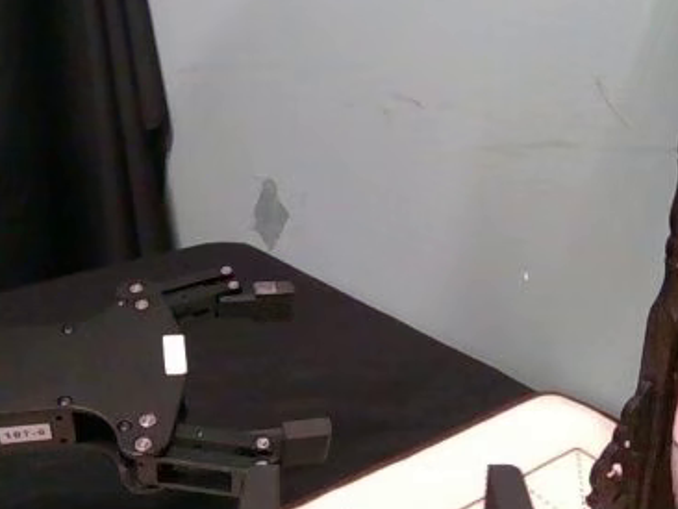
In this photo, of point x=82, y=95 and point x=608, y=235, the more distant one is point x=82, y=95.
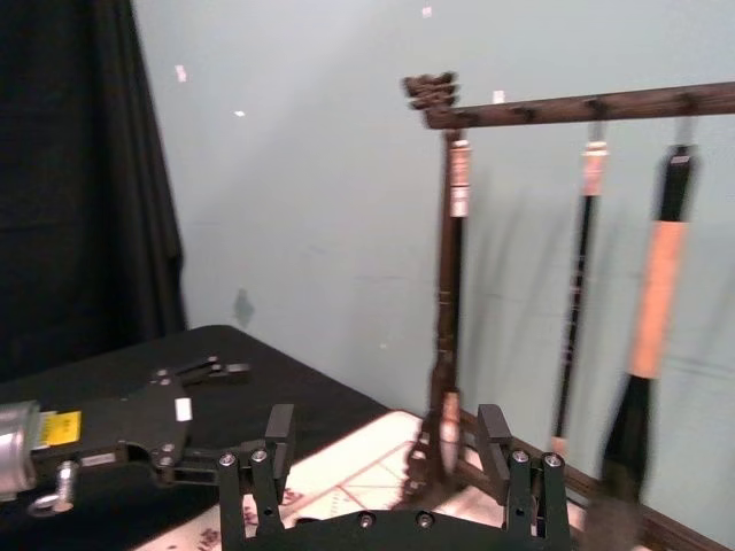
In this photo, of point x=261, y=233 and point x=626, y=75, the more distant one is point x=261, y=233.
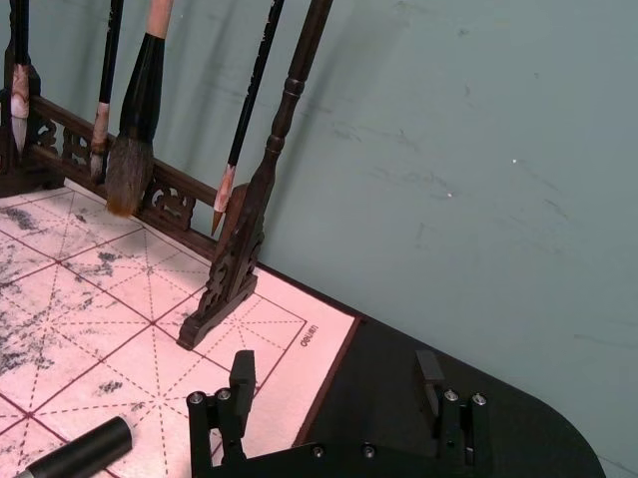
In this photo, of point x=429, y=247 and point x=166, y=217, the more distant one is point x=429, y=247.
